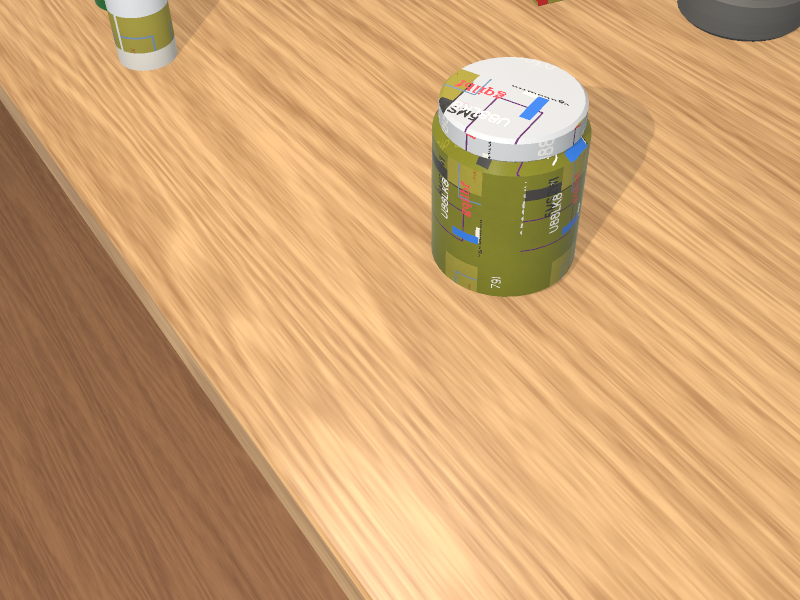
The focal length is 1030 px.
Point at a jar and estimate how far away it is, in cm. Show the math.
Pixel: (508, 175)
Opposite edges: (509, 296), (512, 57)
Size in the image = sqrt((512 - 509)**2 + (296 - 57)**2) = 239 px
Physical size ~ 13.4 cm
Distance = focal length * physical size / size in the image = 1030 * 13.4 / 239 = 57.7 cm
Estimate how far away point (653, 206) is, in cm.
66.1
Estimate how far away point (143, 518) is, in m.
1.348
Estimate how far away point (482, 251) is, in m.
0.576
